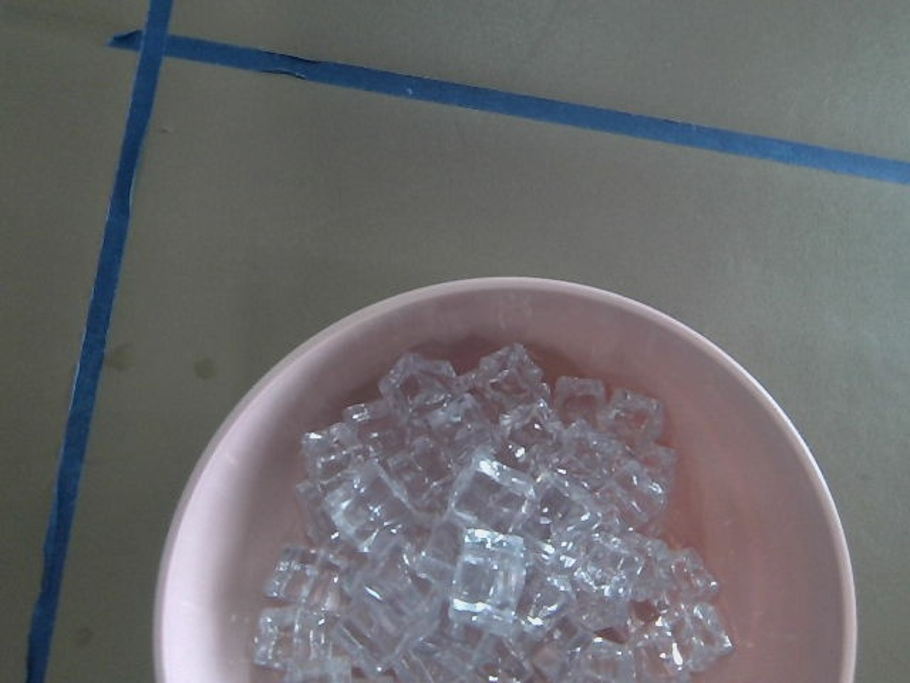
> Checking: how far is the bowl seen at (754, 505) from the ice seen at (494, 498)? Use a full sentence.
Measured in 3D, the distance from the bowl seen at (754, 505) to the ice seen at (494, 498) is 8.8 cm.
